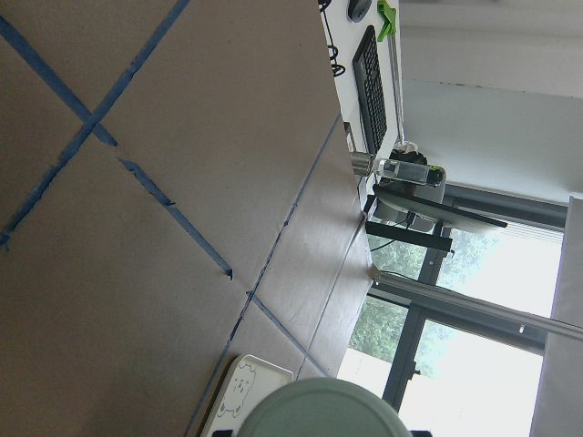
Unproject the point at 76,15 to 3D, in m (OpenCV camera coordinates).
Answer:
(-0.157, -0.149, 0.307)

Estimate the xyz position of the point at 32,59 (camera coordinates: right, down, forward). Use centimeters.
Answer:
(-17.7, -11.0, 28.7)

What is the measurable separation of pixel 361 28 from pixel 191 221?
841 millimetres

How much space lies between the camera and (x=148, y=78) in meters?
0.38

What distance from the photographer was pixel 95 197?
35.9 cm

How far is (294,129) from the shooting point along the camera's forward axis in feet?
2.19

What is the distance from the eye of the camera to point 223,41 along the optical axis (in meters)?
0.46

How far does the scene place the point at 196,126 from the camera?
0.46 metres

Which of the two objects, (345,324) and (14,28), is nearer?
(14,28)

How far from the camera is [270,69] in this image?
1.844 ft

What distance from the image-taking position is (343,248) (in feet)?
3.54

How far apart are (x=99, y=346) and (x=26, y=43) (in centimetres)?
26.8

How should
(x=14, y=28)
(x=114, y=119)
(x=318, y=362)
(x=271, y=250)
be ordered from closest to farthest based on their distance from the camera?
(x=14, y=28) → (x=114, y=119) → (x=271, y=250) → (x=318, y=362)

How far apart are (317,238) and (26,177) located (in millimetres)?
634

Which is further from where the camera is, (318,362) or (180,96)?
(318,362)

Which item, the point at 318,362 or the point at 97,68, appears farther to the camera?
the point at 318,362

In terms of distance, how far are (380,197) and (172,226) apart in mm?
784

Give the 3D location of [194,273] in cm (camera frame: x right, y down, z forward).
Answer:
(-11.8, 6.4, 51.5)

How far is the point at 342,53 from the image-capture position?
3.355 feet

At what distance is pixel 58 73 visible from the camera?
306 mm

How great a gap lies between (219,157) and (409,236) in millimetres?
873

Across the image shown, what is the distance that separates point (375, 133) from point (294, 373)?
2.710 feet

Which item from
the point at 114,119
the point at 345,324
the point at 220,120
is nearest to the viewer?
the point at 114,119
